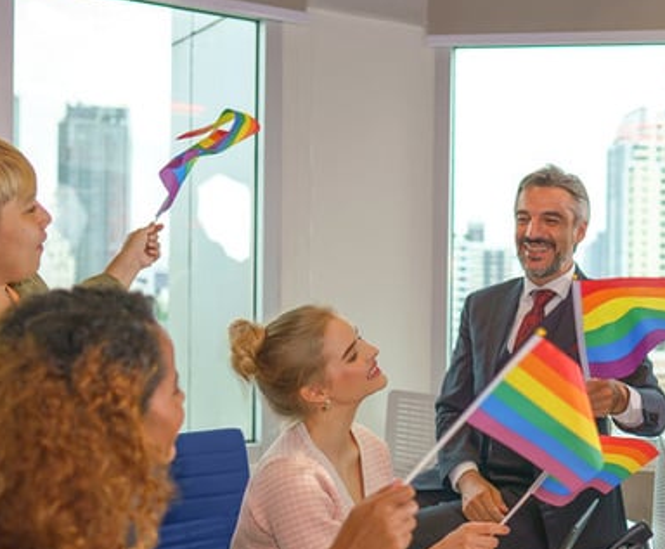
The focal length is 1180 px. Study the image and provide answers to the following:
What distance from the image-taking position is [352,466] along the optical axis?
2.55m

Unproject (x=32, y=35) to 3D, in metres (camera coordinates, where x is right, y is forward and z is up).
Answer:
(-1.06, 4.25, 0.85)

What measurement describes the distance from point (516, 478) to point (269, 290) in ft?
5.90

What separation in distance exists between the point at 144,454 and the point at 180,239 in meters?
3.28

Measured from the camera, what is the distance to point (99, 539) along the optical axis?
1351 mm

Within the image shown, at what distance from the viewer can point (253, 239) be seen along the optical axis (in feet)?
15.9

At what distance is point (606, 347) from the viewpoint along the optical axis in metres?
2.44

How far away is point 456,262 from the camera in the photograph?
206 inches

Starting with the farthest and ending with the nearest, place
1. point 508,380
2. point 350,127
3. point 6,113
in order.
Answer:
point 350,127 → point 6,113 → point 508,380

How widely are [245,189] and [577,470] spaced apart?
302 cm

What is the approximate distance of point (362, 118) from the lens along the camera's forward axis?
4944mm

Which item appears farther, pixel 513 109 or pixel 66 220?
pixel 513 109

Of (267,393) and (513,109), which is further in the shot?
(513,109)

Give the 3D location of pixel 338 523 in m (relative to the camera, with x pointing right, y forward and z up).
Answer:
(0.01, 2.22, -0.47)

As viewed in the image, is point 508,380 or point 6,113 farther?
point 6,113

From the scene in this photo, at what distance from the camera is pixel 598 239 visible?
5.17 metres

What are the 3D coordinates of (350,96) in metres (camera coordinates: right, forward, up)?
(0.08, 4.91, 0.74)

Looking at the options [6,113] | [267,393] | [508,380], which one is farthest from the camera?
[6,113]

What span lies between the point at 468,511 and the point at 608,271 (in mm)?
2536

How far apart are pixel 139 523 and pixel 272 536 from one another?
82cm

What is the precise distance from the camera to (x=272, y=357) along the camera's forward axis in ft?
8.23

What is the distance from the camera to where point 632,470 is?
230cm

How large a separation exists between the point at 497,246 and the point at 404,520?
380cm
